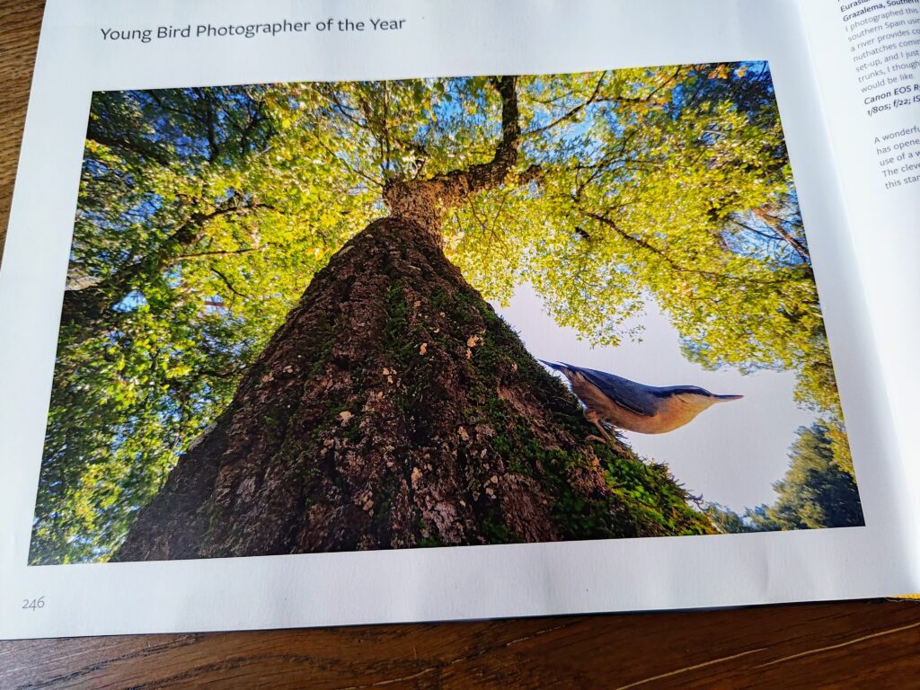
- Measure the printed photograph for me, longest side. A rough figure will do.
- roughly 24 centimetres
- Estimate the distance between the camera and the printed photograph. A rough figure will do.
- roughly 19 centimetres
